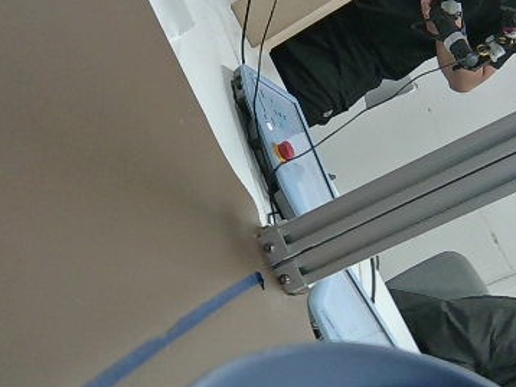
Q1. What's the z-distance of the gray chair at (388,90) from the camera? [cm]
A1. Depth: 179.7 cm.

